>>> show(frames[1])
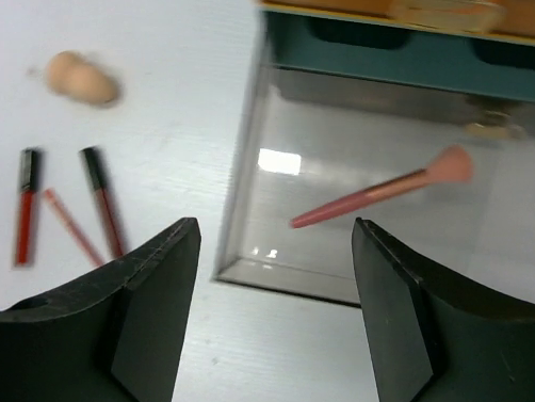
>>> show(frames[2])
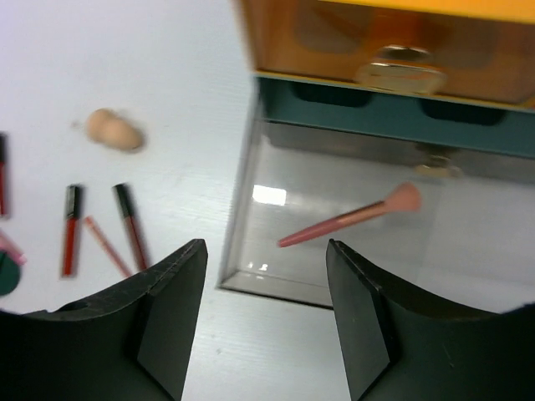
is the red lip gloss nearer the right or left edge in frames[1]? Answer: left
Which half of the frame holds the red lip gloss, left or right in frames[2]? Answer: left
